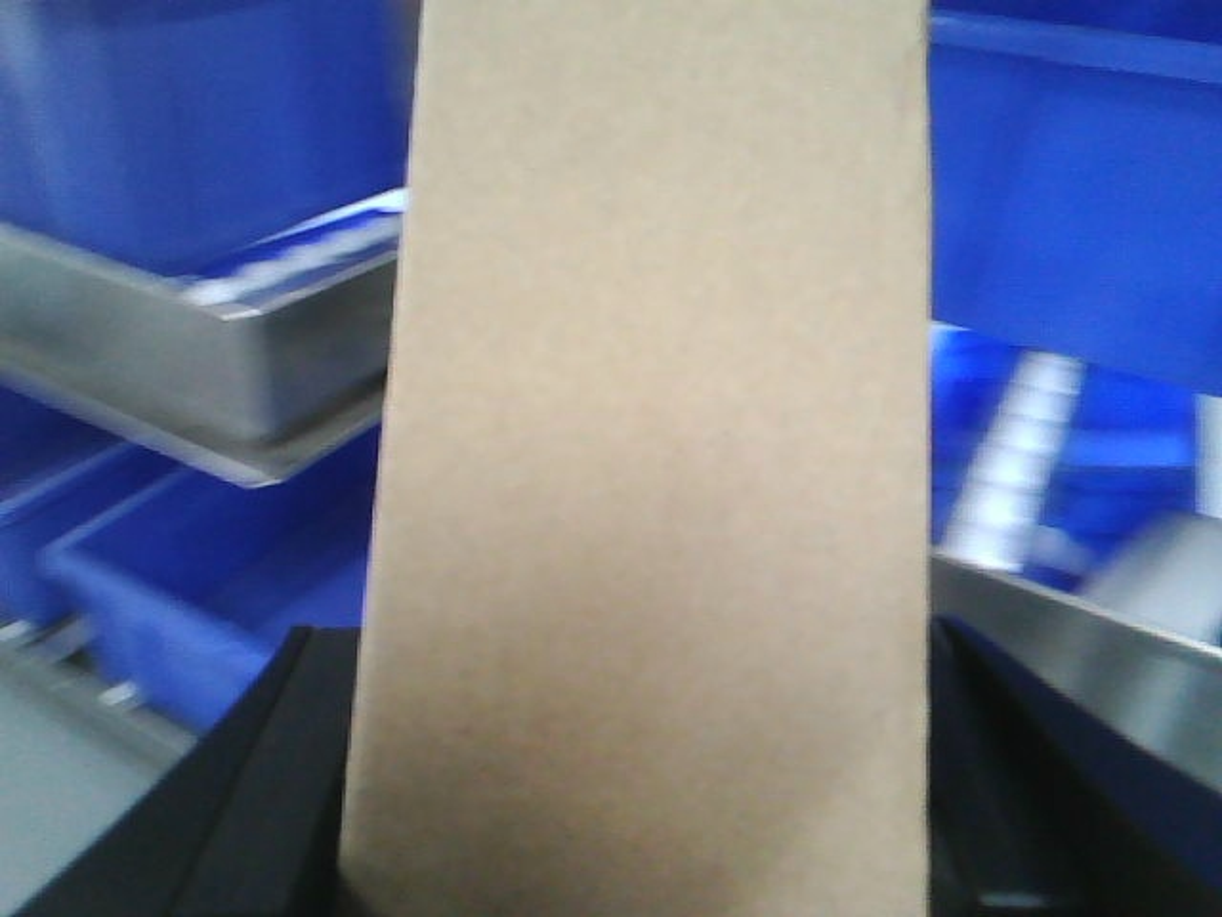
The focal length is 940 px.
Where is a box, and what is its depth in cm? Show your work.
Pixel: (640, 440)
Opposite edges: (380, 457), (926, 459)
Span in the image = sqrt((926 - 380)**2 + (459 - 457)**2) = 546 px
Actual span ~ 4.8 cm
Distance = focal length * actual span / span in the image = 940 * 4.8 / 546 = 8.3 cm
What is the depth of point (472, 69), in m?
0.087
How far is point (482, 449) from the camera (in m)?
0.083
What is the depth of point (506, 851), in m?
0.080
